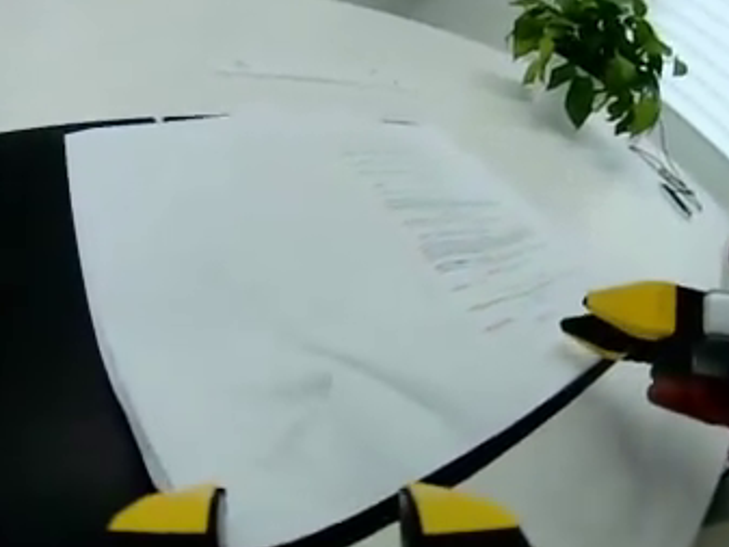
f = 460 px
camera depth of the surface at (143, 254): 0.22m
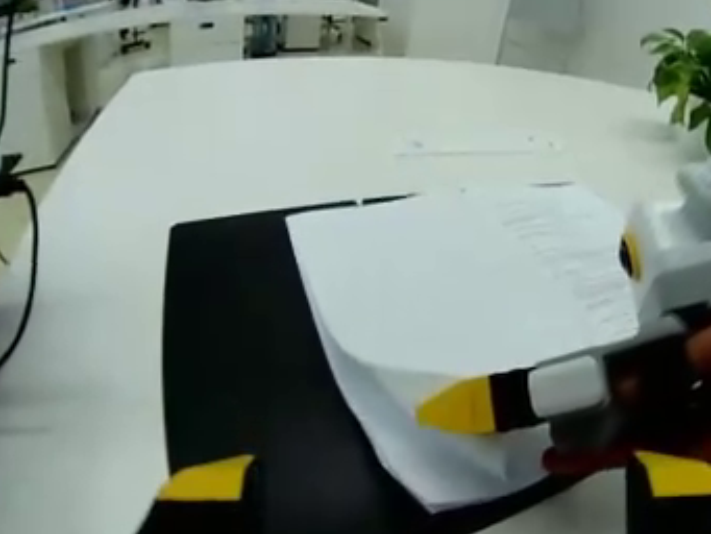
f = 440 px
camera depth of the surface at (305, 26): 4.49m
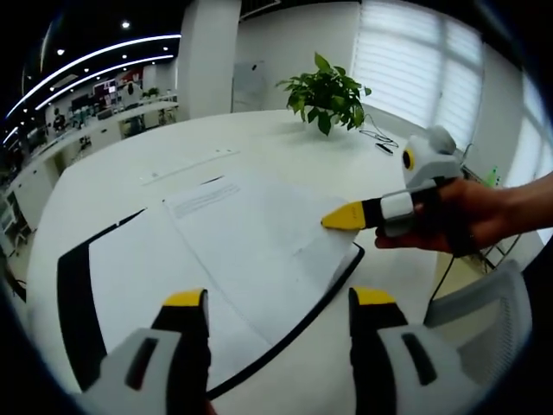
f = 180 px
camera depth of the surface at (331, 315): 0.18m
